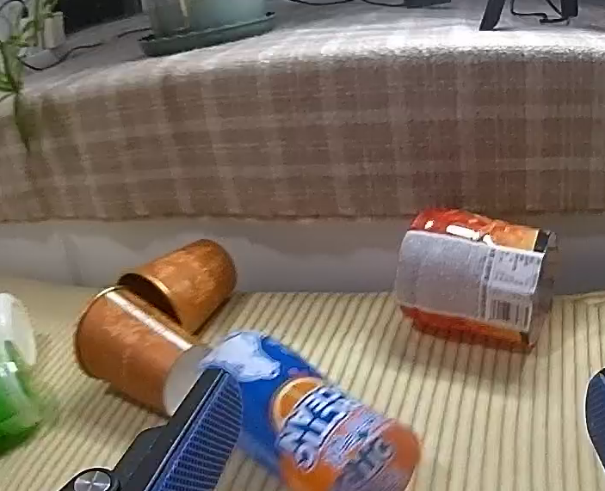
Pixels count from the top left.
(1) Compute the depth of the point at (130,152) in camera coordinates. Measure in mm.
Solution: 449 mm
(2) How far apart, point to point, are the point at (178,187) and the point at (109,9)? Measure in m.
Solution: 0.835 m
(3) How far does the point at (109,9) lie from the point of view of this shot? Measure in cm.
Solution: 105.5 cm
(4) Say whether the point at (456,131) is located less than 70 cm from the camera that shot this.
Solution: yep
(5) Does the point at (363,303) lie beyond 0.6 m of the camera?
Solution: nope
